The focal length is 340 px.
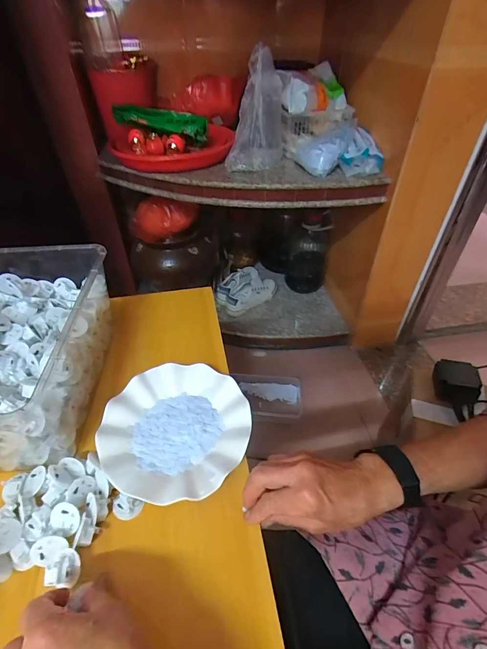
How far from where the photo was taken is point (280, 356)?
48.14 inches

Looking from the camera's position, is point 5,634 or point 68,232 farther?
point 68,232

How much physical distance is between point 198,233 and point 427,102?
75.4 centimetres

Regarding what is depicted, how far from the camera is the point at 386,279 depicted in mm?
1043

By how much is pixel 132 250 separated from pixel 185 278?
0.732 feet

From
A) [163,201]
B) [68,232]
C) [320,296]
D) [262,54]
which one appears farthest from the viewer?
[320,296]

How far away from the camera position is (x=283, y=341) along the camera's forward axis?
119.4cm

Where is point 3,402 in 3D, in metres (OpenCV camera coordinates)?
(-0.243, 0.079, 0.340)

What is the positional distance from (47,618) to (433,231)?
107.4cm

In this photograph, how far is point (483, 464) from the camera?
348 millimetres

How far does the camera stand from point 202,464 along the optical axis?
397mm

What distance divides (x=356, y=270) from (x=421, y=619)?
1.123m

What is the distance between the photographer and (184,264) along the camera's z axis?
3.846 ft

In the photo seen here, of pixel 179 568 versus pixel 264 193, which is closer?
pixel 179 568

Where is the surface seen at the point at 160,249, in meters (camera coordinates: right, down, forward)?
(-0.277, -0.249, 1.116)

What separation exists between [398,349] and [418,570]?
97.9cm

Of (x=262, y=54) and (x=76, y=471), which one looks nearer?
(x=76, y=471)

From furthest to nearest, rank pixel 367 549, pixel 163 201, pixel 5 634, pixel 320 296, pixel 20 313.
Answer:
1. pixel 320 296
2. pixel 163 201
3. pixel 20 313
4. pixel 367 549
5. pixel 5 634

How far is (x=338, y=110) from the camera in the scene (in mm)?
883

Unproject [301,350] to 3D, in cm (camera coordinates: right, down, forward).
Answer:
(21.1, 9.4, 122.4)

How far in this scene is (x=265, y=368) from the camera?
122.6cm

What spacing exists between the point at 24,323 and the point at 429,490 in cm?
54.8

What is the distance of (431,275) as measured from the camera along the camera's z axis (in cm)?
103.9
